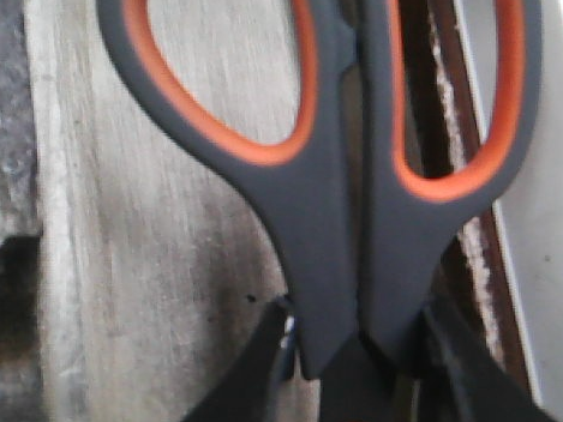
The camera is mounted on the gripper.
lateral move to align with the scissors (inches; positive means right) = 0.1
